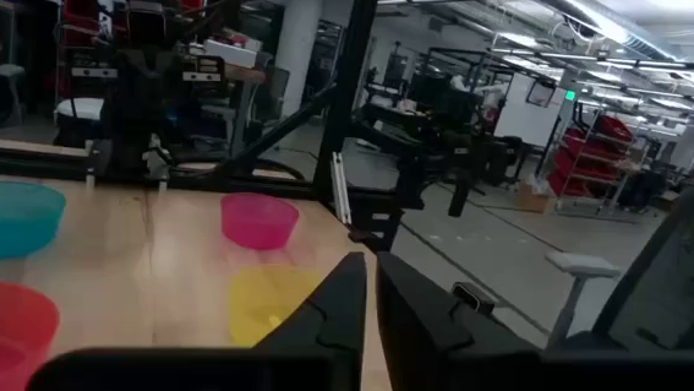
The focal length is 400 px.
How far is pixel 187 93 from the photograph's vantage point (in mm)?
537

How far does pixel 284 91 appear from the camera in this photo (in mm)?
4677

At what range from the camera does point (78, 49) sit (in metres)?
0.480

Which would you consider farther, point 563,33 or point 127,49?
point 563,33

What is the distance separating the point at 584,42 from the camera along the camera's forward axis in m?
4.906

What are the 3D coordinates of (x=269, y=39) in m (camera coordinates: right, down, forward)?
(-0.931, -1.867, 4.780)

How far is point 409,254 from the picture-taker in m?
3.193

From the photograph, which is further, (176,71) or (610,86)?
(610,86)

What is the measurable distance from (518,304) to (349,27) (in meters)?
2.543

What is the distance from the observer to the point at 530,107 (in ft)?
15.715

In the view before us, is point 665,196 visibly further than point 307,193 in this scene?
Yes

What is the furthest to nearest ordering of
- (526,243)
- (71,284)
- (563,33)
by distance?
(563,33), (526,243), (71,284)

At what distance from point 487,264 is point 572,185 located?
8.336 feet

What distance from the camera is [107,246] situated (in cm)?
46.7

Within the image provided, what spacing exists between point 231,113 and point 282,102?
6.351 ft

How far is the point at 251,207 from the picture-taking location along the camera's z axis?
61.8cm

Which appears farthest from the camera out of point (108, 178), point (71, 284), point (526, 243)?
point (526, 243)

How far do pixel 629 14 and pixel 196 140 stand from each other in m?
5.038

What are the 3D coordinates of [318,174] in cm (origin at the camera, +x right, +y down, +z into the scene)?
(-6.0, -4.4, 84.0)

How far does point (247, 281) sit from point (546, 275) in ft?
11.757

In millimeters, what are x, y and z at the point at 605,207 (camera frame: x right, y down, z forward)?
(3414, 164, 5257)

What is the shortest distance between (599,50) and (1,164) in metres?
5.886

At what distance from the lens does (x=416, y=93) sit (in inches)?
198.76
